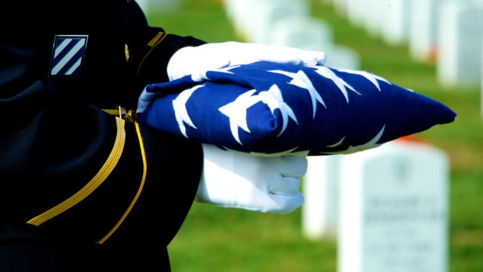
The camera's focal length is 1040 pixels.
> The folded american flag located at (288, 108) — depth, in feet? A rough figure will do. Tell me briefly.
I'd say 4 ft.
> The white star on flag located at (360, 147) — depth, in feet? A rough figure will do. Tell me briefly.
I'd say 5 ft.
> The white glove located at (235, 56) — depth, in feet? A rough figure will do. Tell me briefly.
I'd say 5 ft.
> The blue and white striped patch located at (67, 55) — depth, in feet? A rough figure will do. Tell me briefly.
I'd say 4 ft.
